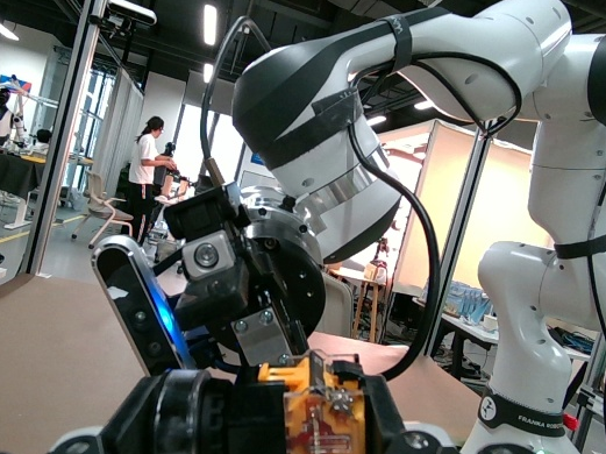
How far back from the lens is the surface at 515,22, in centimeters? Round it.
48 centimeters
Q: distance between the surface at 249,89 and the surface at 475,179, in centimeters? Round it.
117 centimeters
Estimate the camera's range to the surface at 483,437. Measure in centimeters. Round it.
75 centimeters
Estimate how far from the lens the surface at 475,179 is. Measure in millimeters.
1400 millimeters
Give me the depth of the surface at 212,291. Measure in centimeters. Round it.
24 centimeters
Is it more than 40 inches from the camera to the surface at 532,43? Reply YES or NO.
NO
